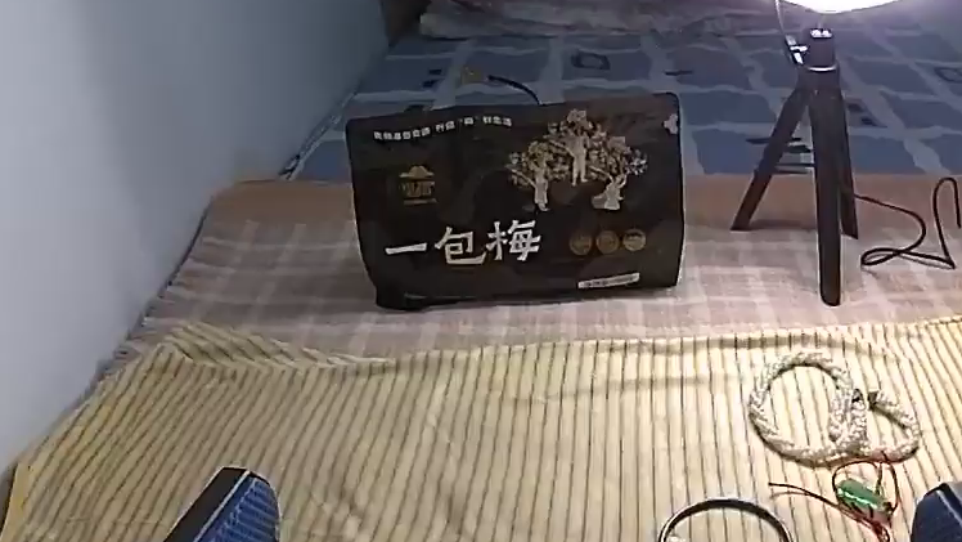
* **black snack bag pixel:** (521, 207)
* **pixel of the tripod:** (825, 112)
